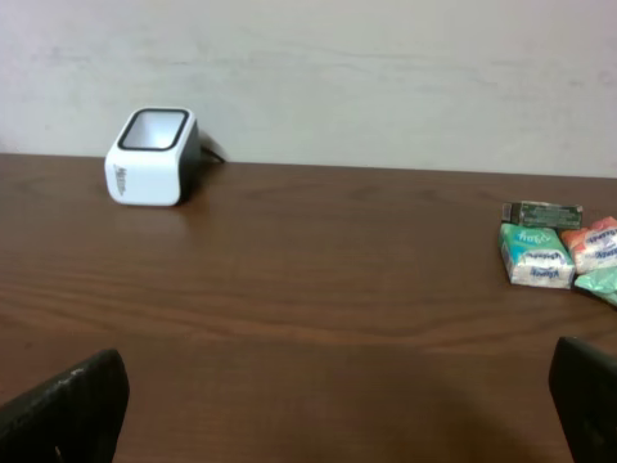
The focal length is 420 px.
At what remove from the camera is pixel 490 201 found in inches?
20.58

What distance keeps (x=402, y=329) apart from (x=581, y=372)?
26.1cm

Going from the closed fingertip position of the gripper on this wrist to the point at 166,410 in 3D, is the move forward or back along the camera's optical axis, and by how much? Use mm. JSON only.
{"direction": "forward", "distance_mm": 185}

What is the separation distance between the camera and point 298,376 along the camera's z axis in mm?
301

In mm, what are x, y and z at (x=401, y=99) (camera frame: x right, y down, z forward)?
(126, -178, 555)

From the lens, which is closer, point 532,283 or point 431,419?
point 431,419

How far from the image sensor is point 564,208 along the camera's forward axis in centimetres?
42.7

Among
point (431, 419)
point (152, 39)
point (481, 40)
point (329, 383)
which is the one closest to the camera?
point (431, 419)

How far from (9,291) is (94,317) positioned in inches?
3.81

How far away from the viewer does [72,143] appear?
64.1 centimetres

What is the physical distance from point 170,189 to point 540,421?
1.409ft

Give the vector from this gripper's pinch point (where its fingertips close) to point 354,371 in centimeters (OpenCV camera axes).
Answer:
(2.9, 6.7, 20.9)

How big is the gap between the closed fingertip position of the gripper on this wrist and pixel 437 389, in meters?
0.225

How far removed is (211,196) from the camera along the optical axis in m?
0.542

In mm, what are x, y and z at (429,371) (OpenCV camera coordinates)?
(90, 102, 302)

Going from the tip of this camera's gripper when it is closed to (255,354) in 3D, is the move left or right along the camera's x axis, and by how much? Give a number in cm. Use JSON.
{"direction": "left", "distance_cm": 4.4}

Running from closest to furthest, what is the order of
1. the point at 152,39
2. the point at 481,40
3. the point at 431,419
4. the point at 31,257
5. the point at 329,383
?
the point at 431,419
the point at 329,383
the point at 31,257
the point at 481,40
the point at 152,39

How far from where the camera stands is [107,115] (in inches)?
24.01

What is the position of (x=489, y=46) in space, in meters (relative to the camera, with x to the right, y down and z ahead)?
(0.228, -0.232, 0.510)

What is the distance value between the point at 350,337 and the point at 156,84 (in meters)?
0.448

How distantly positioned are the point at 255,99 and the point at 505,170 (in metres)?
0.373

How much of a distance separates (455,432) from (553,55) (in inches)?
18.92

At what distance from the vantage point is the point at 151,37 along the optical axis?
546 millimetres

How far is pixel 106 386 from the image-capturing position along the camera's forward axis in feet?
0.291

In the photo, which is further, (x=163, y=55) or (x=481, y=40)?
(x=163, y=55)

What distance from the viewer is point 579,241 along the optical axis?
15.01 inches

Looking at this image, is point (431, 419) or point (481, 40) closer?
point (431, 419)
